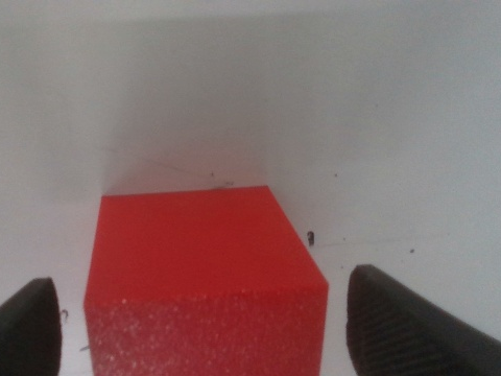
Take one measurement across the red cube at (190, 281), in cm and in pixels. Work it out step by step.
Real span ≈ 4.9 cm
Edges: (88, 281), (326, 281)
Span in the image = 326 - 88 = 238 px
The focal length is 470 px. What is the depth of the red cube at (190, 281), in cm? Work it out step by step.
Depth = focal length · real span / span in the image = 470 · 4.9 / 238 = 9.7 cm
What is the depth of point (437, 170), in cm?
14.5
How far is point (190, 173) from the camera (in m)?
0.134
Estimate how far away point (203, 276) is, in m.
0.099
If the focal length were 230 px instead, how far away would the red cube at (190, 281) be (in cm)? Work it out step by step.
Depth = focal length · real span / span in the image = 230 · 4.9 / 238 = 4.7 cm
